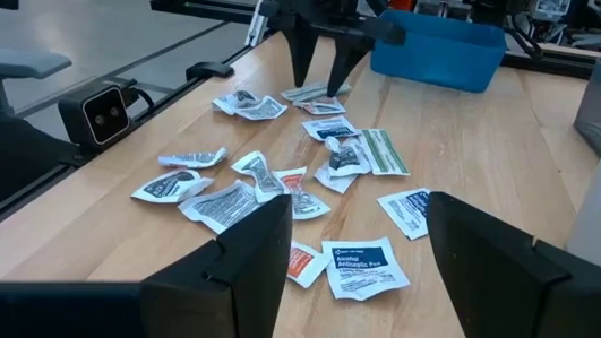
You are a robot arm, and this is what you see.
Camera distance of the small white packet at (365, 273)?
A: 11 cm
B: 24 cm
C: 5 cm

B

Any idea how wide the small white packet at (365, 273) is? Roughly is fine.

5 cm.

